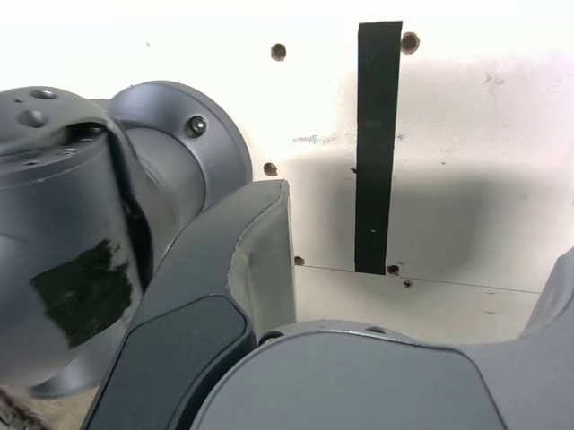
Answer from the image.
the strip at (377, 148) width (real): 19mm
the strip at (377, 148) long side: 148mm
